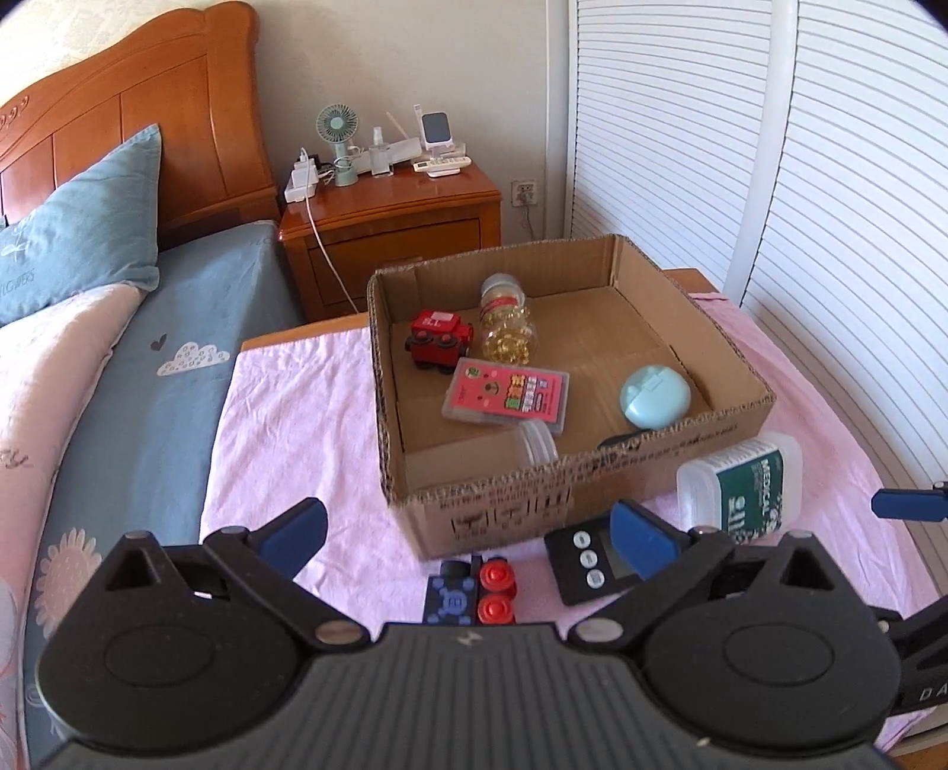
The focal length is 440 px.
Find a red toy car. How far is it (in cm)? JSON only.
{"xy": [439, 340], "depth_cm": 35.7}
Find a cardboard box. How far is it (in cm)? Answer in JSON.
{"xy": [607, 314], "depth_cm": 41.7}
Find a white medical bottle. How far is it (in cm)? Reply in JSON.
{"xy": [745, 490], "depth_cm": 22.6}
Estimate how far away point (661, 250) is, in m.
0.90
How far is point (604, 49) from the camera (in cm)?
80.3
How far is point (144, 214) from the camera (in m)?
0.71
